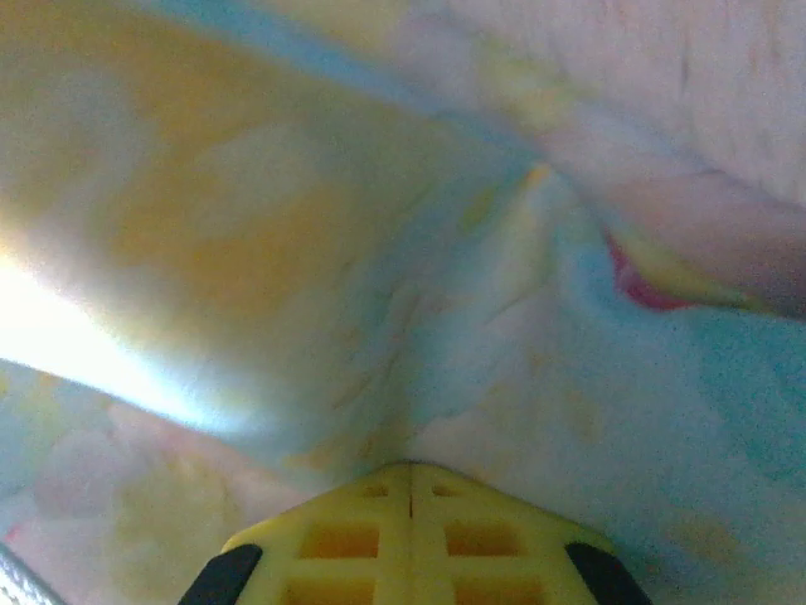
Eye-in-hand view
* **finger alignment to the skirt near (504, 290) (inches; use signs: + is left and down):** [-0.6, -1.5]
